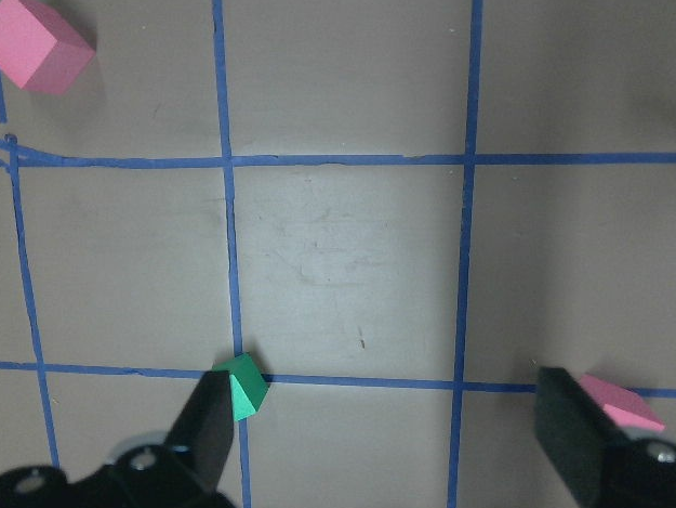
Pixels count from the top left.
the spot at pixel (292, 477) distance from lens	58.9 cm
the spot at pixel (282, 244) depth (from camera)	52.3 cm
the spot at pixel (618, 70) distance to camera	44.5 cm
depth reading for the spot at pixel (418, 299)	51.9 cm
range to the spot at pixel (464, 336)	52.2 cm
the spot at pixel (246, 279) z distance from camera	53.8 cm
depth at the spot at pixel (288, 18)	47.0 cm
